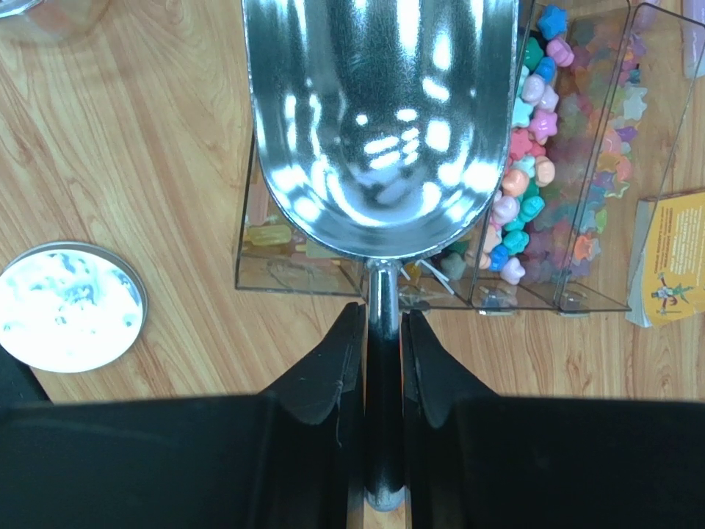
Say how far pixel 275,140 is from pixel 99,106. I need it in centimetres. 22.9 centimetres
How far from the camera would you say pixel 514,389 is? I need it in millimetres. 466 millimetres
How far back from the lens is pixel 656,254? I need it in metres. 0.446 metres
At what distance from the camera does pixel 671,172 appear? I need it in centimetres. 44.1 centimetres
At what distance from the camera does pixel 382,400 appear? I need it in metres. 0.100 metres
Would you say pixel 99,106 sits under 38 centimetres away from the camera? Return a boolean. True
